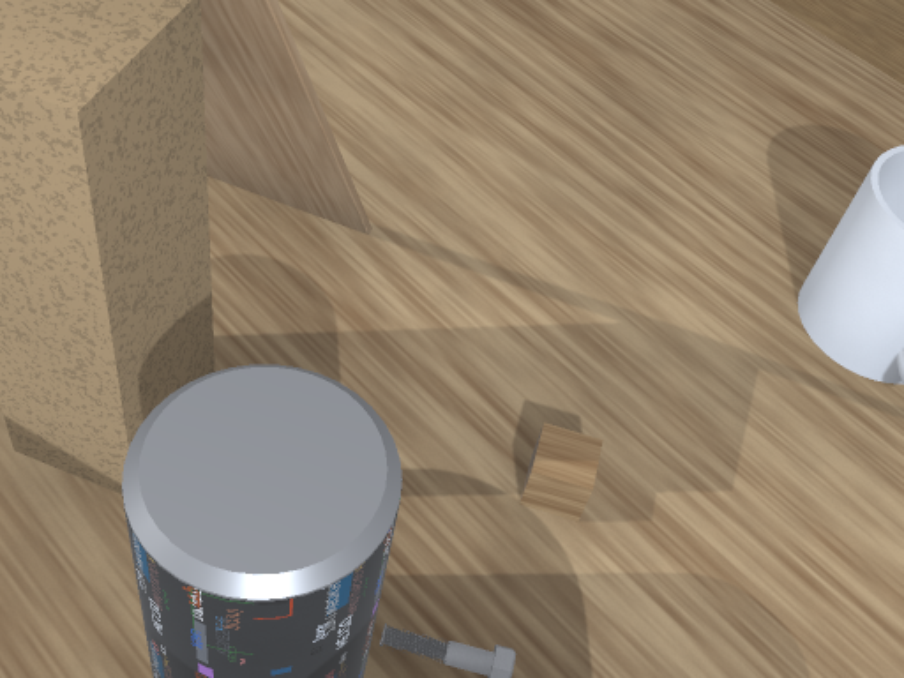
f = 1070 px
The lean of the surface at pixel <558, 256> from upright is 90 deg.
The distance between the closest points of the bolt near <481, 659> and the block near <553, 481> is 6 cm.
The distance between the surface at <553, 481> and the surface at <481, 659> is 7 cm.
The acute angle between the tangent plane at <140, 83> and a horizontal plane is 90 deg.
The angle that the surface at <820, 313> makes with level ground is 90 deg.
